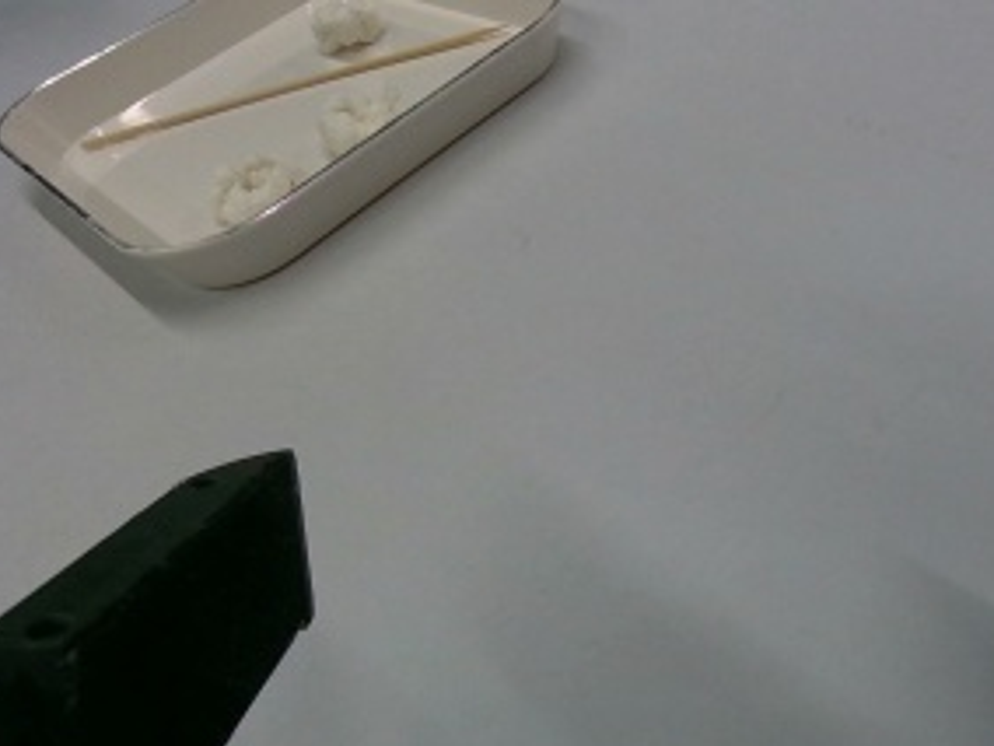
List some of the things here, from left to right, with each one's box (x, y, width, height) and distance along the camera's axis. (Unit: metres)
- white cotton ball: [214, 158, 87, 70], 0.206 m
- white cotton ball: [318, 91, 78, 67], 0.212 m

